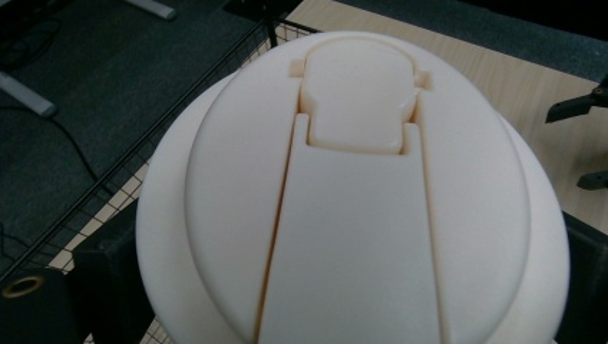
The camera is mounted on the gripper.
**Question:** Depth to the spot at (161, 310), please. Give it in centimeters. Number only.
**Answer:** 6.2

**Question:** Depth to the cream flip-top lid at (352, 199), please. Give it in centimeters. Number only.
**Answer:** 6.0

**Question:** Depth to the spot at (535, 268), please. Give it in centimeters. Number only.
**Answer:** 6.4

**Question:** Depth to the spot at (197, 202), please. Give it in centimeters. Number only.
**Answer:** 6.2

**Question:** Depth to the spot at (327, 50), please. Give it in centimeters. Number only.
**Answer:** 8.2

